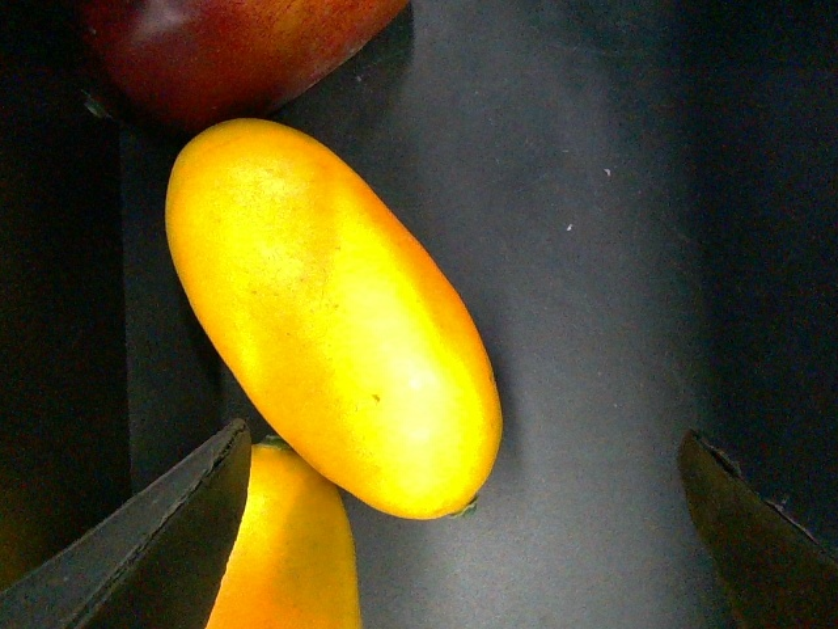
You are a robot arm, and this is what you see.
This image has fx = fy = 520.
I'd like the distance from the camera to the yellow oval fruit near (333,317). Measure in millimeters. about 115 millimeters
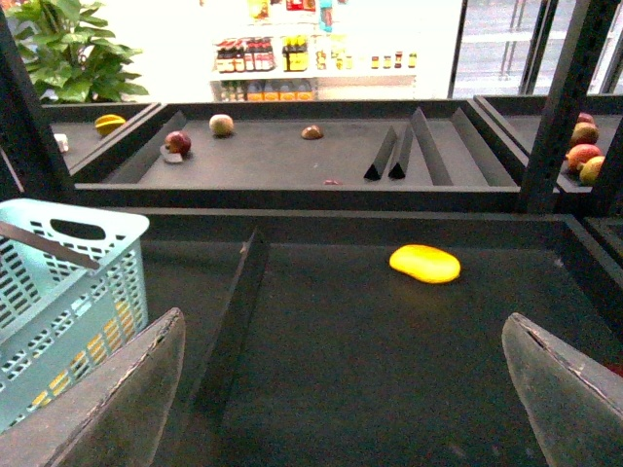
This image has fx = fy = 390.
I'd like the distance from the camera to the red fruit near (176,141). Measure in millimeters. about 1245 millimeters
